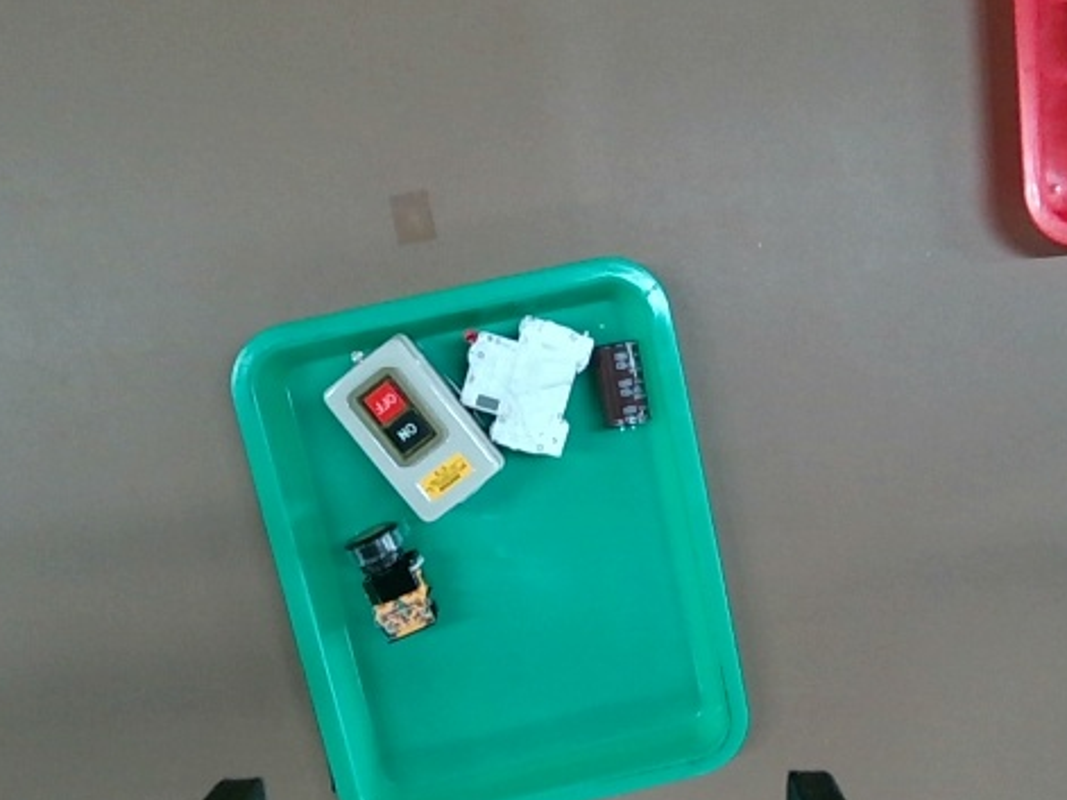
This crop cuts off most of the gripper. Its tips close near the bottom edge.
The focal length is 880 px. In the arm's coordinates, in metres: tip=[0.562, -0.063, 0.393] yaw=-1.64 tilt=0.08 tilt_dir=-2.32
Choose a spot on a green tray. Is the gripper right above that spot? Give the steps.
Green tray: pixel (572, 676)
Spot straight below the gripper: (532, 471)
Offset right in the picture ~ 0.021 m
Offset up in the picture ~ -0.135 m
Picture right, in the arm's axes = (cos(yaw), sin(yaw)) = (cos(-1.64), sin(-1.64)) = (-0.069, -0.998)
Picture up, in the arm's axes = (-sin(yaw), cos(yaw)) = (0.998, -0.069)
Move = offset right * picture right + offset up * picture up = 0.021 * (-0.069, -0.998) + (-0.135) * (0.998, -0.069) = (-0.136, -0.012) m
New position = tip + move = (0.562, -0.063) + (-0.136, -0.012) = (0.426, -0.075) m
Distance to move = sqrt((-0.136)**2 + (-0.012)**2) = 0.137 m
Lined up (within 0.02 m)? 0.137 >= 0.02, so no
